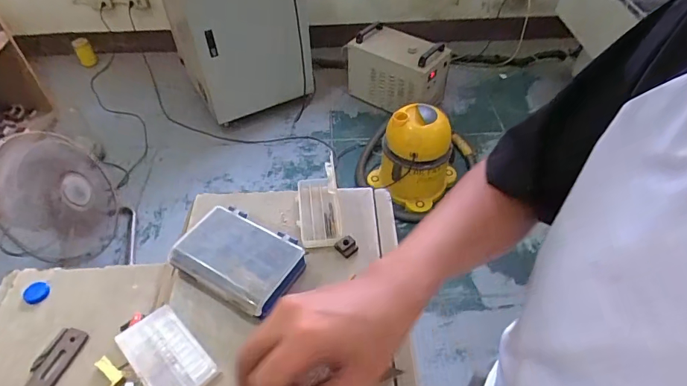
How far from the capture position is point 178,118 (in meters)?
2.320

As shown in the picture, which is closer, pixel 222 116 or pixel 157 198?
pixel 157 198

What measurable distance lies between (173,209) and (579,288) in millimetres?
1830

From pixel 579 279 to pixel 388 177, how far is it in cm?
164.9

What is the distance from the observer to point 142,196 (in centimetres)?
196.4

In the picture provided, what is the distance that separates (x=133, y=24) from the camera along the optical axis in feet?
8.341

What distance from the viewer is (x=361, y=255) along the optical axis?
0.456 meters

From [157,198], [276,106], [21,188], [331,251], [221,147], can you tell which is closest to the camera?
[331,251]

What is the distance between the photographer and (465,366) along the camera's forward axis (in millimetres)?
1423

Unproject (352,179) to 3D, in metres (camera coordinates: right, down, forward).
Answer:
(0.040, -0.061, 2.009)

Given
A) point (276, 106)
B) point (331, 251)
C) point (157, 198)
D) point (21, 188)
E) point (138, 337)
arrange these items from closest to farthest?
point (138, 337) < point (331, 251) < point (21, 188) < point (157, 198) < point (276, 106)

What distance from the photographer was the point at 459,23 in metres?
2.559

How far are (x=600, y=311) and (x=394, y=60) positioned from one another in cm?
201.7

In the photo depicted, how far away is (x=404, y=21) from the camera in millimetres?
2746

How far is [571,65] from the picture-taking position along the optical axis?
2.446 metres

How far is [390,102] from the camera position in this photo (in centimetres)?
232.7

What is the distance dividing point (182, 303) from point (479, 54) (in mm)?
2579

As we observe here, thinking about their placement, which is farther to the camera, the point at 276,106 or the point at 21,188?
the point at 276,106

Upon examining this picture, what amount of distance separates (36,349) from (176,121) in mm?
1940

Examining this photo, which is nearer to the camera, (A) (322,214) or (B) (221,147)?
(A) (322,214)

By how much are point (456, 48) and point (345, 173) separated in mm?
1151

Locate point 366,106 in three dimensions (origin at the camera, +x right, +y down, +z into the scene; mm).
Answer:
(128, -475, 2349)

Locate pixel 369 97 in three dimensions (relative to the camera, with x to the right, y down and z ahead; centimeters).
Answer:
(14.2, -52.4, 236.7)
